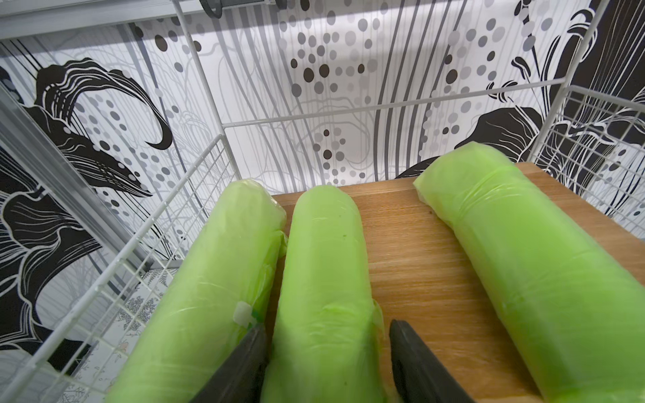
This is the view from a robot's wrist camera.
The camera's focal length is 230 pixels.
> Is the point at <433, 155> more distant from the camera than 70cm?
no
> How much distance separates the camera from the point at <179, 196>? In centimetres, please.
about 43.3cm
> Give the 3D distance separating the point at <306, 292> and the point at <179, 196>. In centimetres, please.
about 43.6cm
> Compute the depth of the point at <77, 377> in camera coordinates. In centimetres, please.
about 36.1cm
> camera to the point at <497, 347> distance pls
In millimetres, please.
about 116mm
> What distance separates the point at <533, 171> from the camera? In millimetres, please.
about 215mm
